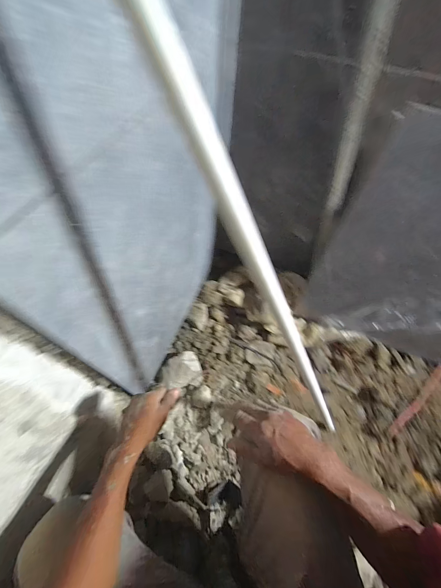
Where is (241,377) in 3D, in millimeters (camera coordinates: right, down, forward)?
(68, 267, 801)

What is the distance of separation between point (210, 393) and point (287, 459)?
449mm

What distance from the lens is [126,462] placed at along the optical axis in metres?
0.370

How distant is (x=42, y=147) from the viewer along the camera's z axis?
20.8cm

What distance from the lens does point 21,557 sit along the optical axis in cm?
35.3

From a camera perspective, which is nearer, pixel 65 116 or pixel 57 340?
pixel 65 116

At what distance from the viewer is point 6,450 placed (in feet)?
1.045

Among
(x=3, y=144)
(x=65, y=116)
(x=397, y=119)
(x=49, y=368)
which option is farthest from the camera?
(x=397, y=119)

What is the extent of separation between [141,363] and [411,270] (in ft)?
2.399

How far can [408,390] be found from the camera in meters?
0.793

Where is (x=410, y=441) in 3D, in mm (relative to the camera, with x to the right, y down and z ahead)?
(548, 425, 715)

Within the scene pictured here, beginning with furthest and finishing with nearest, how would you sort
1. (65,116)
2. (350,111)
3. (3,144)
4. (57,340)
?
(350,111) → (57,340) → (65,116) → (3,144)

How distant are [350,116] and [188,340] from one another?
71.5 cm

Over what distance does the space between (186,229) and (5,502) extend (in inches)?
20.94

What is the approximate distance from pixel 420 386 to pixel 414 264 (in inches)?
17.14

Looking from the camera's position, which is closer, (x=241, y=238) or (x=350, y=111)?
(x=241, y=238)

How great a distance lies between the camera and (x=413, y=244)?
61.9 cm

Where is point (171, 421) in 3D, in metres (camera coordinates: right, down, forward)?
(-0.137, 0.356, 0.694)

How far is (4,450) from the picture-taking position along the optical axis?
31.6cm

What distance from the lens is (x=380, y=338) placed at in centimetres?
83.2

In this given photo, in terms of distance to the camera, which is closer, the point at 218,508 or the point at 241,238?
the point at 241,238

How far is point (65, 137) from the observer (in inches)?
8.85

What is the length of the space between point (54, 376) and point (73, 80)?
1.316ft
